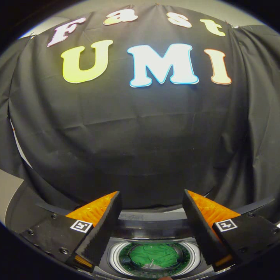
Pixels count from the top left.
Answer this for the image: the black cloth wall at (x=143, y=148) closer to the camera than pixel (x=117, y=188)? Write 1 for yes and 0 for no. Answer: 1
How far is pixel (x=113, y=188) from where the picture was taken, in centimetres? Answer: around 85.1 centimetres
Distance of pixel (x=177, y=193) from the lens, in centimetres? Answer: around 88.0 centimetres
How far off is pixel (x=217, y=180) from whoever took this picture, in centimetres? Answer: around 86.1 centimetres
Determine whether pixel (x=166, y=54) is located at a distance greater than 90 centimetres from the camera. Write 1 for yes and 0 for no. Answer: 0
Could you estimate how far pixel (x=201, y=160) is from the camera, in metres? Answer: around 0.783 metres
